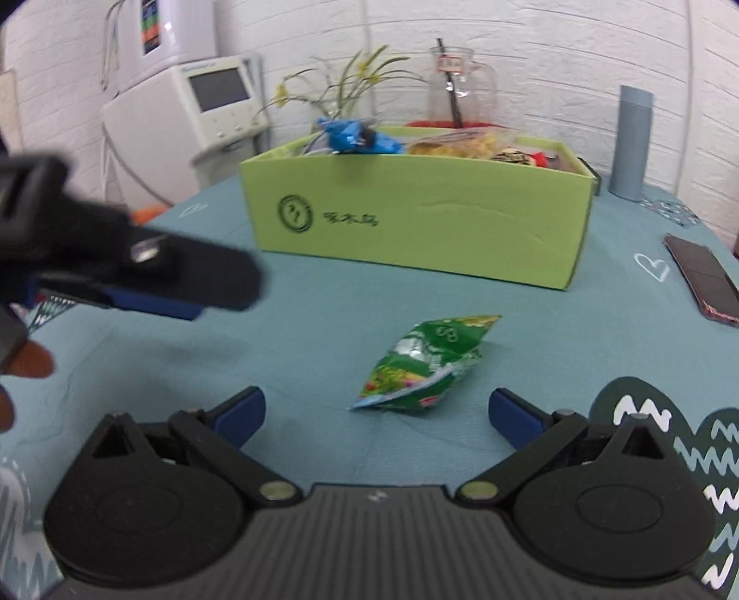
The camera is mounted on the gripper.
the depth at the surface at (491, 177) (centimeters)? The depth is 20.8cm.
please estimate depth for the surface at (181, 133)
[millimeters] Somewhere near 583mm.
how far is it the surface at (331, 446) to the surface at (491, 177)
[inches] Around 7.4in.
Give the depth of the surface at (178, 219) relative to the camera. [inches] It's 17.3in away.
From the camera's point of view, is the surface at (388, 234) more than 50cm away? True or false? false
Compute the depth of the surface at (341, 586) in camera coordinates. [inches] 1.4in, roughly.
